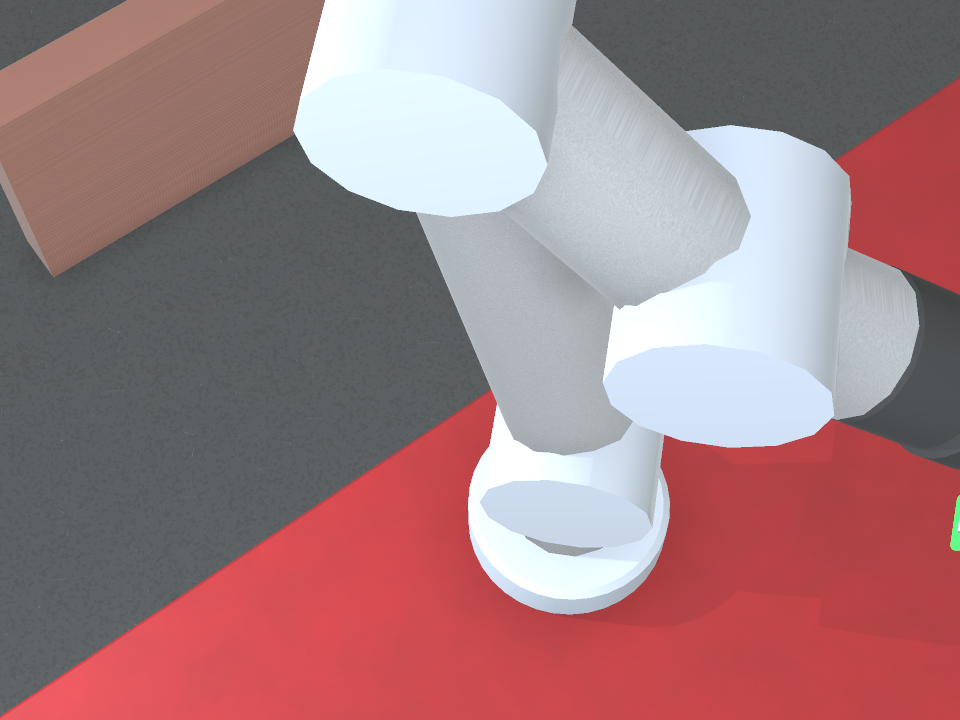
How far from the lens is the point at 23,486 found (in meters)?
2.02

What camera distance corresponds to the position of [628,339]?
638 millimetres

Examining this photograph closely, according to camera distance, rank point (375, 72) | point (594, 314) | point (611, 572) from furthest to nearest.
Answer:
point (611, 572) → point (594, 314) → point (375, 72)

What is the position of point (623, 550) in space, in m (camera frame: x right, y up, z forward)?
(0.081, -0.107, 0.964)

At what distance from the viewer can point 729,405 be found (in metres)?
0.66

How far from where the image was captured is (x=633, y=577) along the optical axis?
96.0cm

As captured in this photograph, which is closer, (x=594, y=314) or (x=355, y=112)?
(x=355, y=112)

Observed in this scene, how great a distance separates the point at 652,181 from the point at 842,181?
3.85 inches

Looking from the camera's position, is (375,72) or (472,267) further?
(472,267)

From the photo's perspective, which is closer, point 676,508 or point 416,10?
point 416,10

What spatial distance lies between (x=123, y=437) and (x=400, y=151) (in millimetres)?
1526

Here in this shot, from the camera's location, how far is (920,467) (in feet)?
3.36

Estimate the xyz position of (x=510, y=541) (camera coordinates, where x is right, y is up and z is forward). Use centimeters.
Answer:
(1.7, -10.3, 96.6)

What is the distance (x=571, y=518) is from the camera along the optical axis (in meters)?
0.87

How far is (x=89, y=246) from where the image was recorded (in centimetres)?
214.2

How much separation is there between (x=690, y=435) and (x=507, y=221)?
116 millimetres

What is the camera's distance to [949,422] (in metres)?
0.70

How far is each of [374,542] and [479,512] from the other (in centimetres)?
7.1

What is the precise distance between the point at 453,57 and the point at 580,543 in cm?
40.6

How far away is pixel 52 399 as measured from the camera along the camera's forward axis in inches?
81.67

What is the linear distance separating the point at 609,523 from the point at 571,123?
32.1 cm

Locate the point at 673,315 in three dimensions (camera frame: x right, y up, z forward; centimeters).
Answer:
(7.1, 1.6, 62.6)

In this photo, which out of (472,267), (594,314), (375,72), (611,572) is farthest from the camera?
(611,572)
